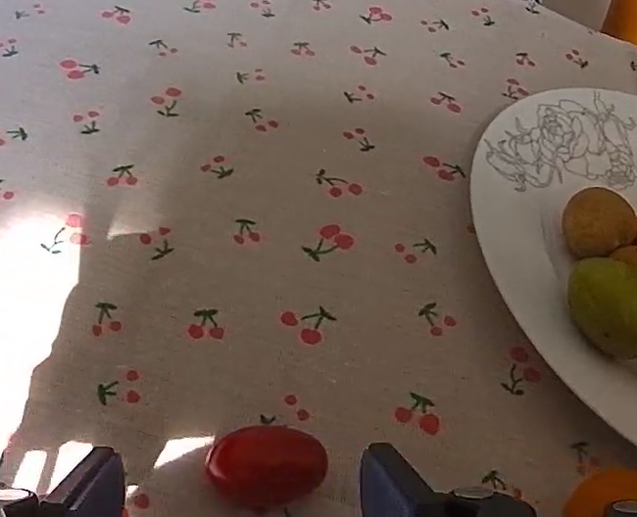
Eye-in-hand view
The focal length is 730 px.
**Question:** How much distance lies between pixel (262, 465) and pixel (174, 417), point to point? [centimeters] Round it.
**Answer:** ~3 centimeters

**Question:** How much distance lies between pixel (387, 360) and pixel (238, 348), point to point? [centimeters] Round it.
**Answer:** ~5 centimeters

**Question:** How much distance lies between pixel (597, 248) and pixel (329, 360), point to point? [centimeters] Round it.
**Answer:** ~11 centimeters

**Question:** distance from camera to pixel (174, 417)? [centimeters] Round it.
**Answer:** ~20 centimeters

